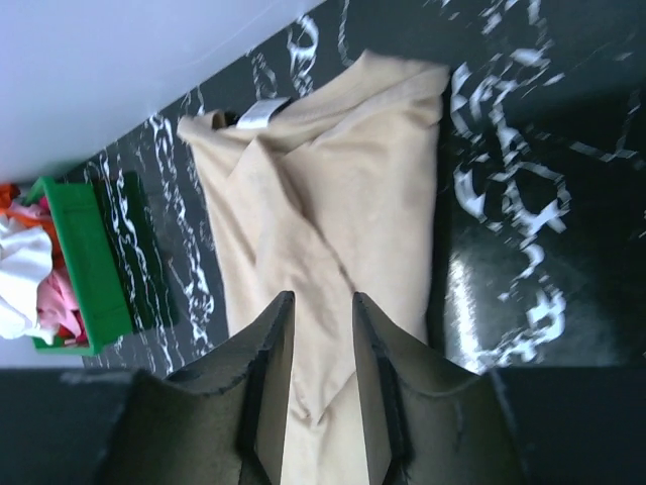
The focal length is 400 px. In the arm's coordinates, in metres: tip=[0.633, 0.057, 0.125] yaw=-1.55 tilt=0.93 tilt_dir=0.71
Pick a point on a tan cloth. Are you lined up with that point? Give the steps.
Tan cloth: pixel (321, 196)
Spot straight below the gripper: (444, 251)
Offset right in the image ≈ -0.087 m
Offset up in the image ≈ 0.029 m
Image right, in the arm's axes = (cos(yaw), sin(yaw)) = (cos(-1.55), sin(-1.55)) = (0.021, -1.000)
Image up, in the arm's axes = (-sin(yaw), cos(yaw)) = (1.000, 0.021)
Move = offset right × image right + offset up × image up = -0.087 × (0.021, -1.000) + 0.029 × (1.000, 0.021) = (0.027, 0.088) m
New position = tip + move = (0.633, 0.057) + (0.027, 0.088) = (0.660, 0.145) m
Length of the move = √(0.027² + 0.088²) = 0.092 m
Lined up (within 0.02 m)? 0.092 ≥ 0.02, so no
